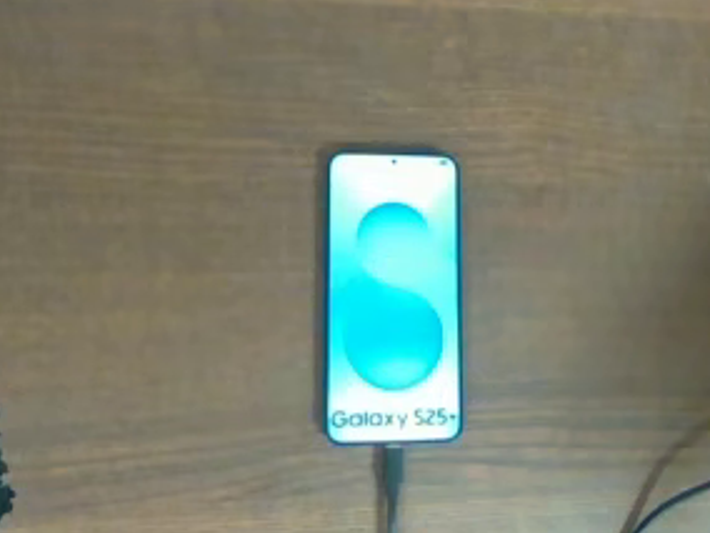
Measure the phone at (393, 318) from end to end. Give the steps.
True span ≈ 15.9 cm
Edge pixels: (393, 151), (393, 441)
Apparent span = 441 - 151 = 290 px
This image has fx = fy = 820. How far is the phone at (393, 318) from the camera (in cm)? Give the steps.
Depth = focal length × true span / apparent span = 820 × 15.9 / 290 = 45.0 cm
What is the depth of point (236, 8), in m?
0.47
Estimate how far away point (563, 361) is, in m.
0.47
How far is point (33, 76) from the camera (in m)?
0.44
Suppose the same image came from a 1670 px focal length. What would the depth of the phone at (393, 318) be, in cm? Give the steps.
Depth = focal length × true span / apparent span = 1670 × 15.9 / 290 = 91.6 cm
